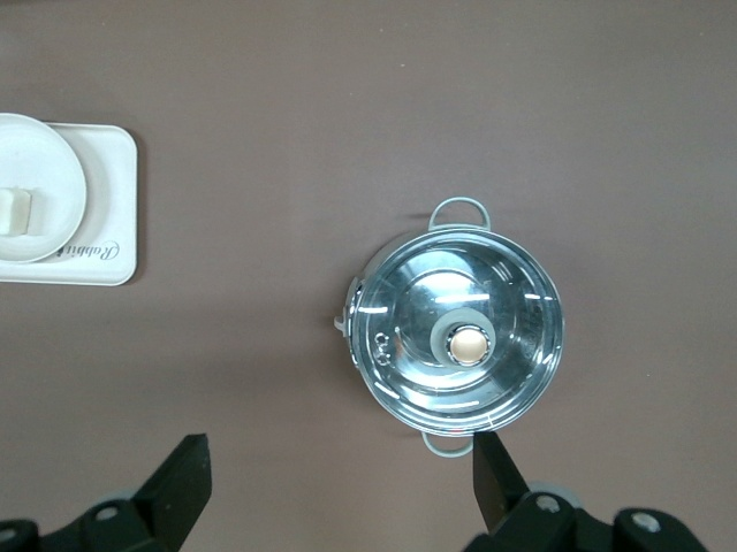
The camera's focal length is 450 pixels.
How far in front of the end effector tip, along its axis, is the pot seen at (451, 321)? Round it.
12 in.
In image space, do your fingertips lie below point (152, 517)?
No.
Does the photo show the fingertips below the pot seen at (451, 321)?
Yes.
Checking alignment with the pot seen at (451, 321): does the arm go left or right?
Right.
